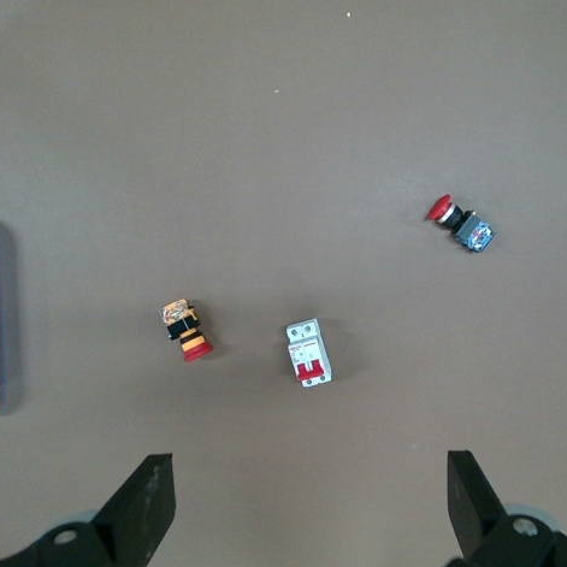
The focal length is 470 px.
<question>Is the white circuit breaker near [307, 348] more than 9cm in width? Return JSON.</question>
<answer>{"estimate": false}</answer>
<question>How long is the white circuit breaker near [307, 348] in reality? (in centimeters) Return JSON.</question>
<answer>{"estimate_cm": 7.7}</answer>
